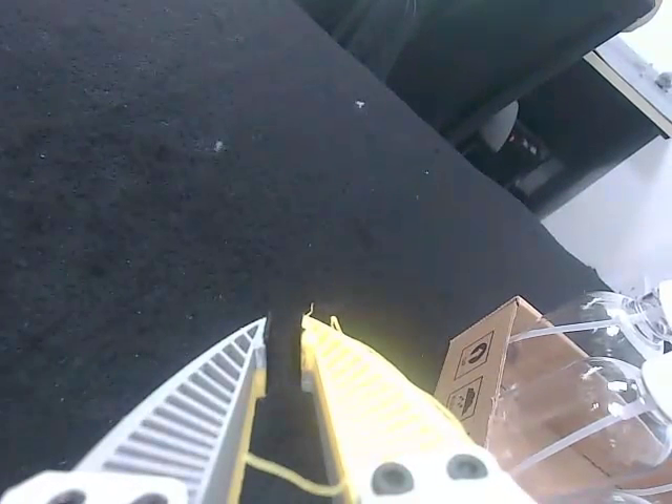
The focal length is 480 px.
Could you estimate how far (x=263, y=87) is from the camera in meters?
0.320

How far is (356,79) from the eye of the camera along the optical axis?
1.276 ft

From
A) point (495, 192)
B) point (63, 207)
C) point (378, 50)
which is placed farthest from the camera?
point (378, 50)

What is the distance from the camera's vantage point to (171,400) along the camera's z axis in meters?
0.092

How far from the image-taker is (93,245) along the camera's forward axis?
19.1cm

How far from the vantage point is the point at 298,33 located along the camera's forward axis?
1.257ft

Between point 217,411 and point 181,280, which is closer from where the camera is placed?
point 217,411

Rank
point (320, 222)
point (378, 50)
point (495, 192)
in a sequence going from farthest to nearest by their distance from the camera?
point (378, 50) > point (495, 192) > point (320, 222)

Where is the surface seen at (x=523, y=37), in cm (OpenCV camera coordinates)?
(22.0, -22.7, 52.1)

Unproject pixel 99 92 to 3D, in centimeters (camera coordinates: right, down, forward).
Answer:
(-11.1, -7.6, 23.8)

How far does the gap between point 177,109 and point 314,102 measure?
4.28 inches

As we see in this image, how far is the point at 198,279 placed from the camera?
20.7cm

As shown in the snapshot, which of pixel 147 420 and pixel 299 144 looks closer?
pixel 147 420

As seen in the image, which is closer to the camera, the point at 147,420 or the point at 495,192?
the point at 147,420

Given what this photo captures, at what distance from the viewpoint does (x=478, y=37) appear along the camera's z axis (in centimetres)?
53.7

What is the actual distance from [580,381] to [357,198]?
0.531 ft

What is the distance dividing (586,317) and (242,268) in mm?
153

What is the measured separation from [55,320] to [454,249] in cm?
24.1

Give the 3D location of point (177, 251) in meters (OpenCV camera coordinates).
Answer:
(-0.063, 0.003, 0.209)

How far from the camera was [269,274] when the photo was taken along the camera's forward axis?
0.228m

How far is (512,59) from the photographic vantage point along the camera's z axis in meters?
0.541

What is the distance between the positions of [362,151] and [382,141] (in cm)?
3.0

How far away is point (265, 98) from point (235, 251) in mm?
134
